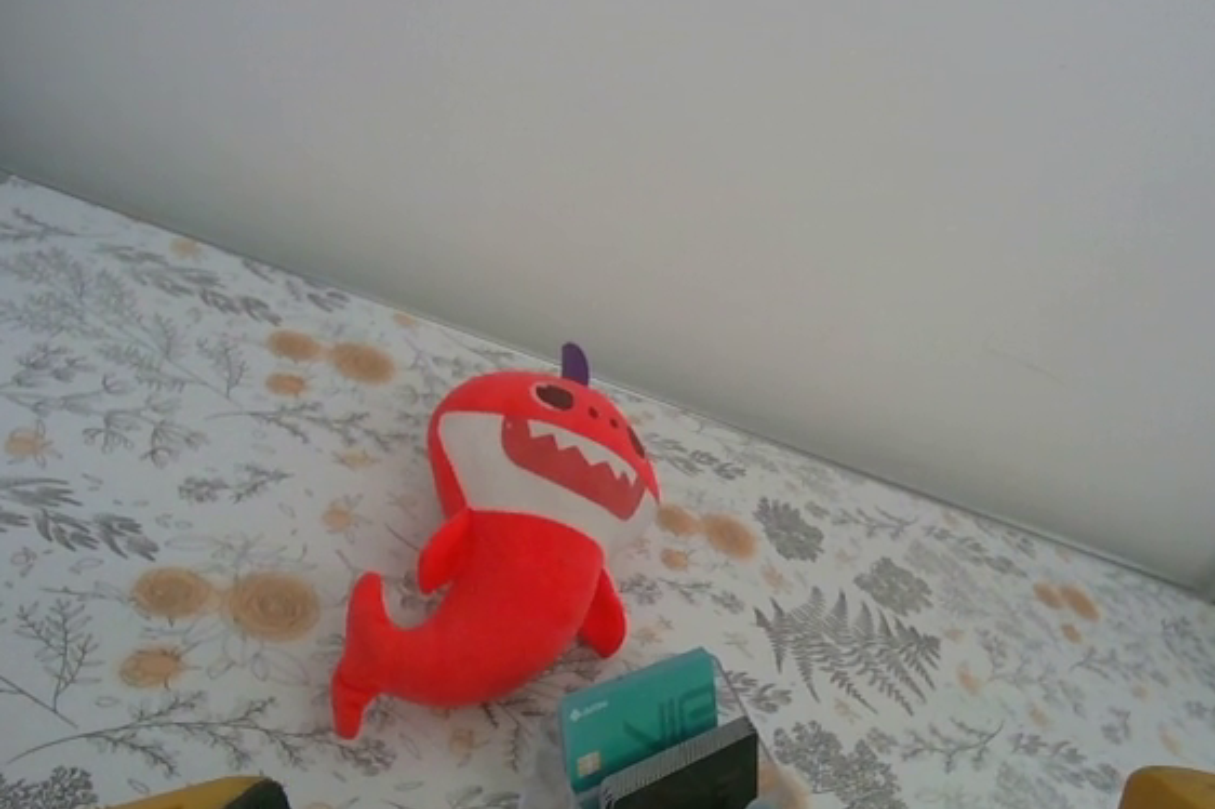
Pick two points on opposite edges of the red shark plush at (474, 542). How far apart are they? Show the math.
Actual size ≈ 13.9 cm
Opposite edges: (432, 420), (523, 681)
Size in pixels = √((523 - 432)² + (681 - 420)²) = 276 px
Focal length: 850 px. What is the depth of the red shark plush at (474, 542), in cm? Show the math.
Distance from the camera = focal length · actual size / size in pixels = 850 · 13.9 / 276 = 42.8 cm
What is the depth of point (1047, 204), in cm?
64.7
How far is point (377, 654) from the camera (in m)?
0.352
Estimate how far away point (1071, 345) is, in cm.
73.3
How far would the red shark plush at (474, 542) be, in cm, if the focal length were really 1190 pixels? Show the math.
Distance from the camera = focal length · actual size / size in pixels = 1190 · 13.9 / 276 = 59.9 cm
